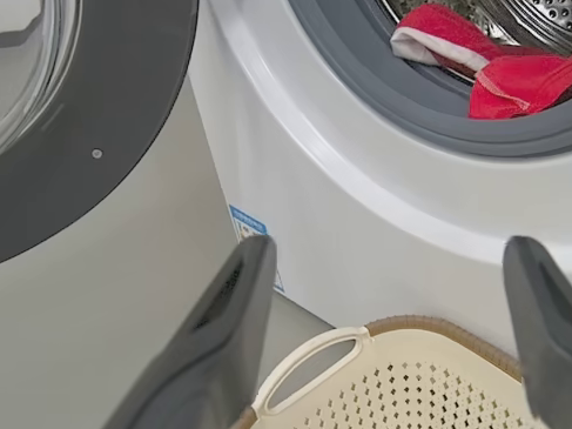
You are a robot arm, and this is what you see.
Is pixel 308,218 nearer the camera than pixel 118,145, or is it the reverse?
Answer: Pixel 118,145.
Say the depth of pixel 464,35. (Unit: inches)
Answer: ~17.4 inches.
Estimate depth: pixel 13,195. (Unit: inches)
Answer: ~18.4 inches.
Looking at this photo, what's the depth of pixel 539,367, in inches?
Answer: ~3.2 inches.
